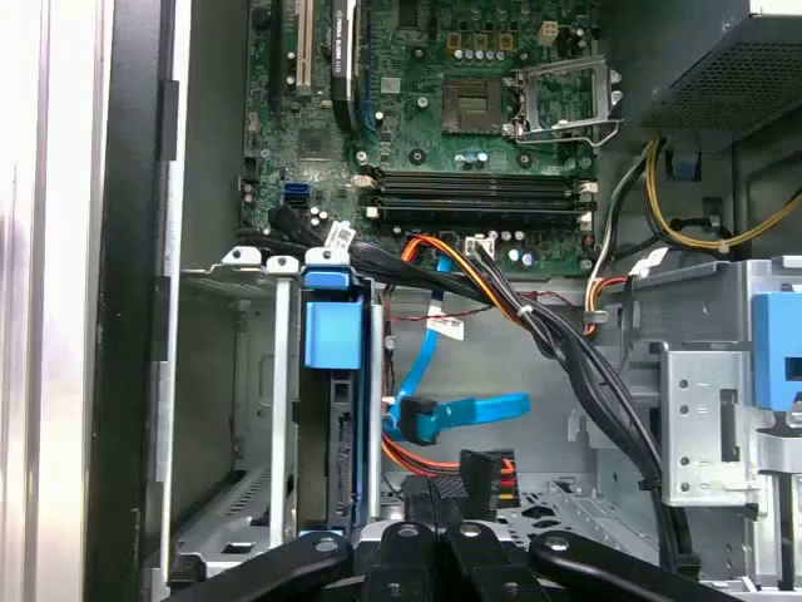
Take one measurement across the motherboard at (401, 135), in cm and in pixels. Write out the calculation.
Physical span: about 23.5 cm
Edge pixels: (246, 131), (592, 140)
Span in pixels = sqrt((592 - 246)^2 + (140 - 131)^2) = 346 px
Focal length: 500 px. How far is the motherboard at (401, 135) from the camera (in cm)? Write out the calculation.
Depth = focal length * physical span / span in pixels = 500 * 23.5 / 346 = 34.0 cm
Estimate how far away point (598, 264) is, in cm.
33.4
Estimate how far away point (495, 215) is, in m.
0.32
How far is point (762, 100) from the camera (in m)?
0.28
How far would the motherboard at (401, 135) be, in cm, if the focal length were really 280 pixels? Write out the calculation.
Depth = focal length * physical span / span in pixels = 280 * 23.5 / 346 = 19.0 cm
